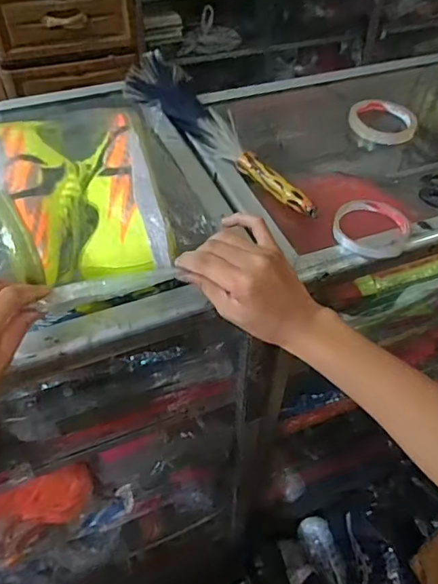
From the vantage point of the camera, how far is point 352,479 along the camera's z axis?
1215mm

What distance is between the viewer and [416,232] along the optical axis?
57.3 cm

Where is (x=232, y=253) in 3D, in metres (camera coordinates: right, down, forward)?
(0.011, -0.031, 0.405)

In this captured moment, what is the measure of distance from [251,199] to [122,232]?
0.654 feet

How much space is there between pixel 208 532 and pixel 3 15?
148.1 cm

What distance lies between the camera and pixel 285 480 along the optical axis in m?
1.30

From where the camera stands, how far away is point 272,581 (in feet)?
3.46

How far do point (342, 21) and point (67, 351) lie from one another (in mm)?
2151

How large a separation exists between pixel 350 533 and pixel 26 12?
162.9 centimetres

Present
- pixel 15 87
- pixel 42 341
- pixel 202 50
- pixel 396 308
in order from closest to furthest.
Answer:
1. pixel 42 341
2. pixel 396 308
3. pixel 15 87
4. pixel 202 50

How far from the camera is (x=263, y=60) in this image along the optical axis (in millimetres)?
2124

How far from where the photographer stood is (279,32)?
2046 mm

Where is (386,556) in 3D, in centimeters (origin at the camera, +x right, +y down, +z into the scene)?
(36.2, 57.3, 110.1)

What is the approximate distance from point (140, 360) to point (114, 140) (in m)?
0.22

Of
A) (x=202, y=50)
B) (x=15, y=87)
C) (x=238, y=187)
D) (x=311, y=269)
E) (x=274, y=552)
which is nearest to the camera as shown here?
(x=311, y=269)

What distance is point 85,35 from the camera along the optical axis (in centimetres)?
157.4

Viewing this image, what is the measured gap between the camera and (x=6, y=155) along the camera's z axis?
0.49 meters

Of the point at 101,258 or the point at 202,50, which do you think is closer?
the point at 101,258

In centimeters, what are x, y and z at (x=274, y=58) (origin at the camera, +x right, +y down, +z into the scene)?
(22.8, -95.9, 209.2)

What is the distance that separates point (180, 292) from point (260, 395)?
0.733 ft

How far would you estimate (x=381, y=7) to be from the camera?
201.7cm

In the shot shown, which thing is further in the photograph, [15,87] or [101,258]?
[15,87]
